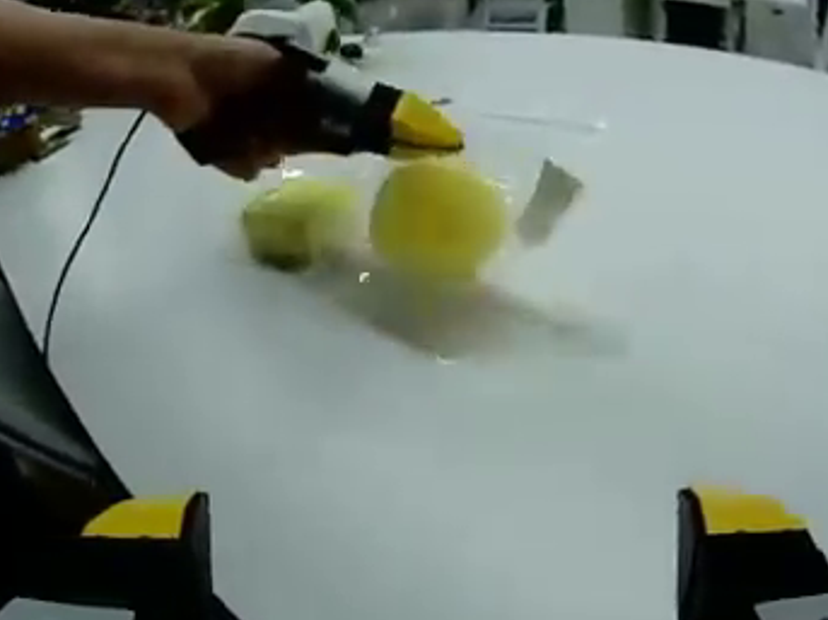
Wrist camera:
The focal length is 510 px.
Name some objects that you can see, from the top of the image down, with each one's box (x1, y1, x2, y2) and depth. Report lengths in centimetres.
yellow round fruit: [369, 159, 507, 280]; 31.6 cm
yellow round fruit: [241, 179, 357, 270]; 39.2 cm

